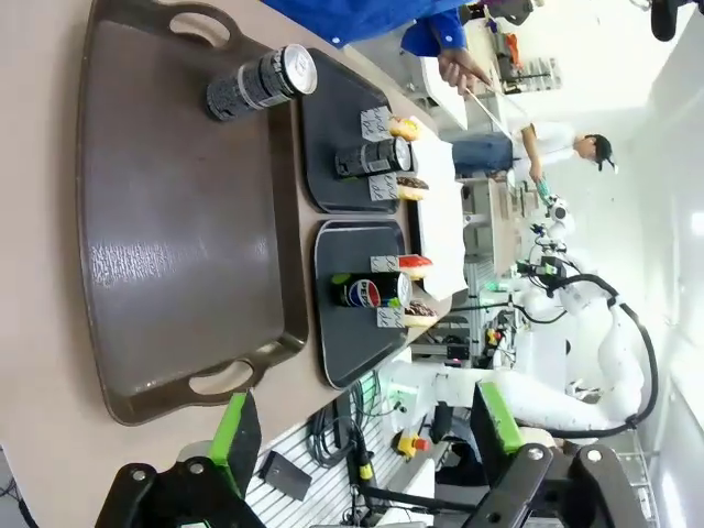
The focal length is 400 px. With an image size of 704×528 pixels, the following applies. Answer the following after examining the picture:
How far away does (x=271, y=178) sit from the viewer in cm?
48.7

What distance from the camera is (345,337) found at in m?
0.636

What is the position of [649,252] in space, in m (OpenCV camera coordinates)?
(3.472, -0.200, 3.743)

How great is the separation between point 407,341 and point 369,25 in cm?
67.3

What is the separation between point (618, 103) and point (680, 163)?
1.013 metres

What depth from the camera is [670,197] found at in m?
3.303

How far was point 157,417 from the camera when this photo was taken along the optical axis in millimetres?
304

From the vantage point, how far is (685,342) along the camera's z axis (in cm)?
307.0

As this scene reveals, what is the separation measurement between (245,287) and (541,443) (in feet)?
1.305

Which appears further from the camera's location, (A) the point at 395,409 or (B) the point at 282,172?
(A) the point at 395,409

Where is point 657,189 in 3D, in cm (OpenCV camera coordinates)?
(346.2, -90.4, 352.2)

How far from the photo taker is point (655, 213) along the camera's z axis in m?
3.587

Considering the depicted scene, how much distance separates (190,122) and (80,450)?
331 millimetres

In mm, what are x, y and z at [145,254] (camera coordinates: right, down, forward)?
(-186, -14, 329)

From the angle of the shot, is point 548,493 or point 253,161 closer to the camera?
point 548,493

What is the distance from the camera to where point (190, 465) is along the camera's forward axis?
0.097 meters

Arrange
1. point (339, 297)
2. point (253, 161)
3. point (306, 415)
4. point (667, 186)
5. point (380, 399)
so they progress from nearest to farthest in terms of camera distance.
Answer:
point (253, 161), point (306, 415), point (339, 297), point (380, 399), point (667, 186)

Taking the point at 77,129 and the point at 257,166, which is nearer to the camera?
the point at 77,129

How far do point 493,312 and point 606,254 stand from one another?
2.154 metres

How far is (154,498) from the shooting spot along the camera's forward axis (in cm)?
8.6

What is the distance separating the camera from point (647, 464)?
332.2 cm

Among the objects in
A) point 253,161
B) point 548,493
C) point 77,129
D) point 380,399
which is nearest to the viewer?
point 548,493

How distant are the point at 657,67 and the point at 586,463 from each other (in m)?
5.021
